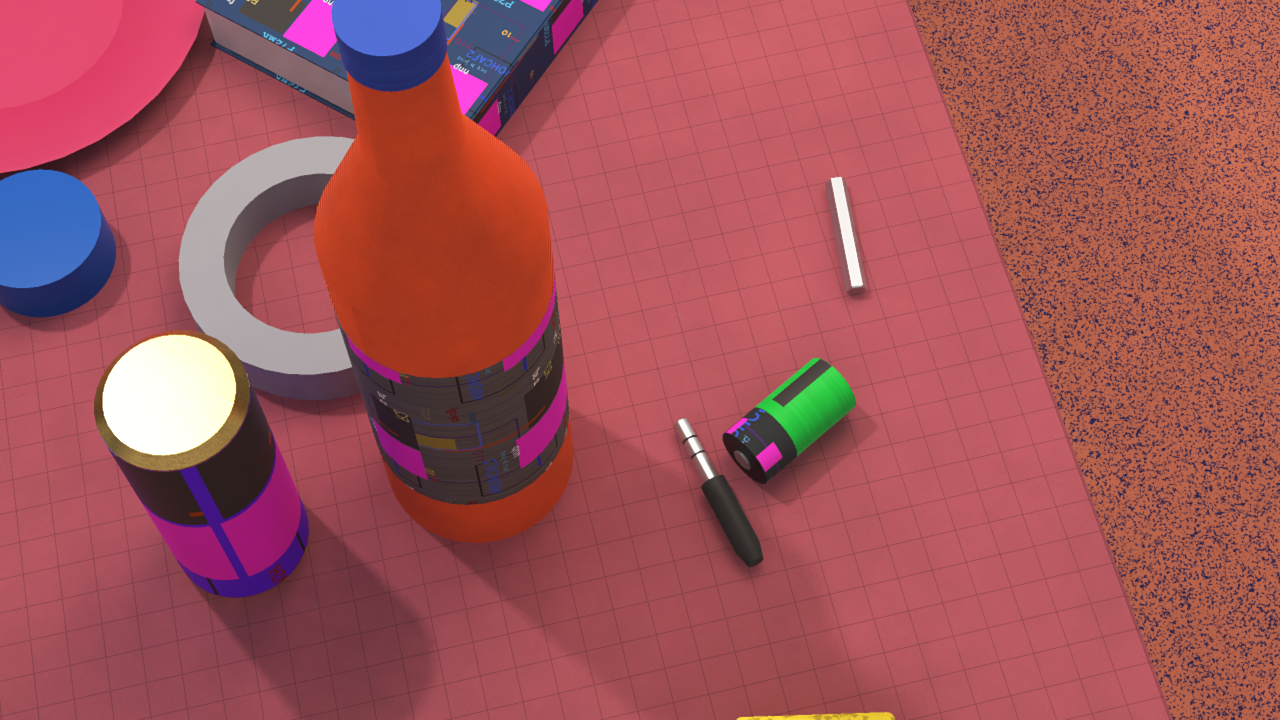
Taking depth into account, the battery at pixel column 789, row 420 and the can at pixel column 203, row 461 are 0.24 m apart.
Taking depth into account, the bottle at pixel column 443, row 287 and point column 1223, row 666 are 1.29 m apart.
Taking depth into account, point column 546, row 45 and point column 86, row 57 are 0.21 m apart.
